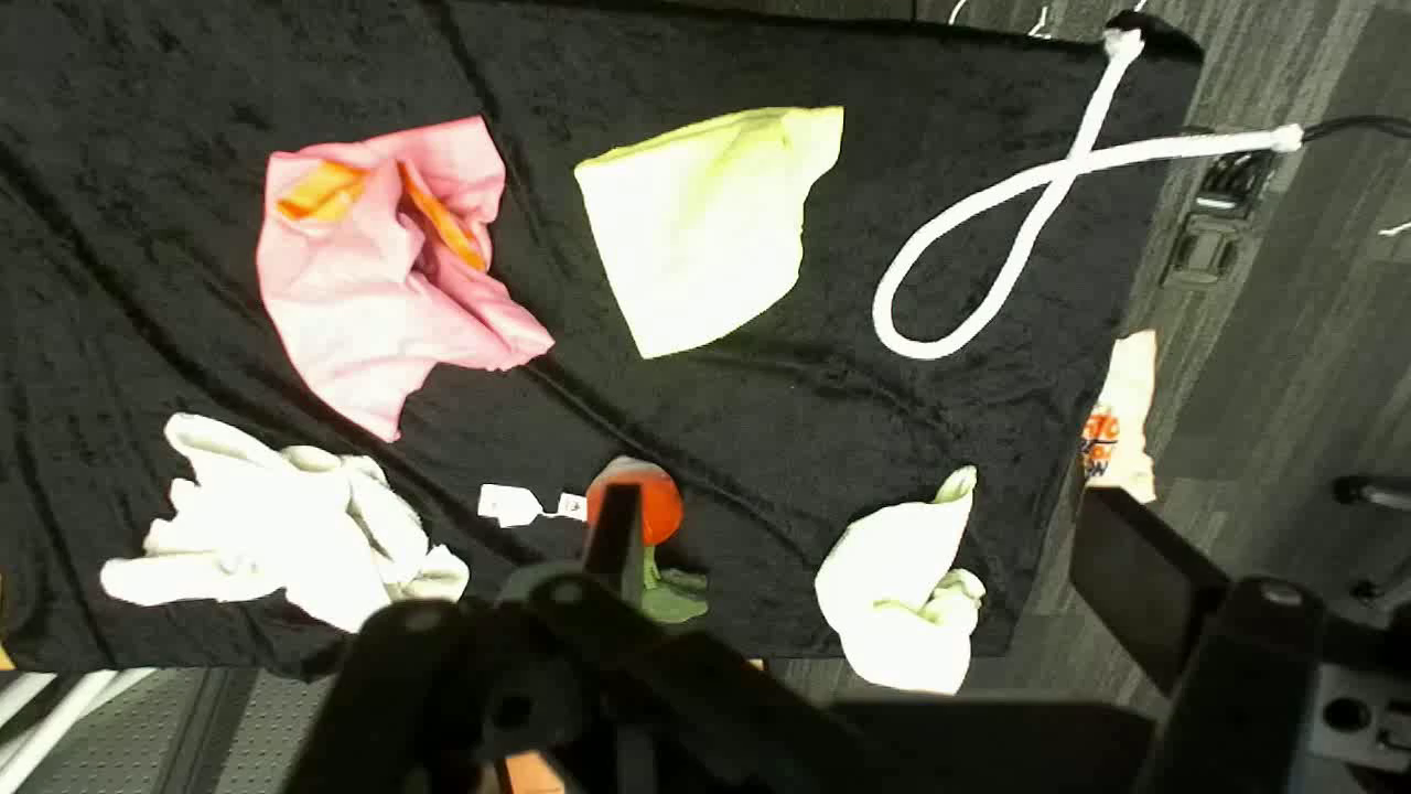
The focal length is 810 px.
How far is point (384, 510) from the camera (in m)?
0.682
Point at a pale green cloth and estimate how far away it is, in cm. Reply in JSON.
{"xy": [905, 583], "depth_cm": 78.2}
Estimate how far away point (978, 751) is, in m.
0.087
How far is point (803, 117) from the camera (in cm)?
56.6
